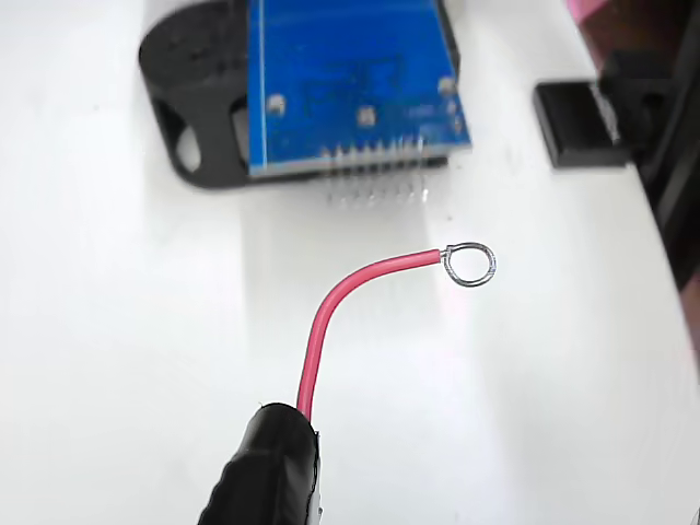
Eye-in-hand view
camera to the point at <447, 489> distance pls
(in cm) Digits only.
29.3
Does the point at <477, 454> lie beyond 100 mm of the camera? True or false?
True
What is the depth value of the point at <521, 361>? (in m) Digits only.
0.320
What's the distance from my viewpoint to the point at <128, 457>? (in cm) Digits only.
30.3
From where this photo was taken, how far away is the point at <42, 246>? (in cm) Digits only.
36.1
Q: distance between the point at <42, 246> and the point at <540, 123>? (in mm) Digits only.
272
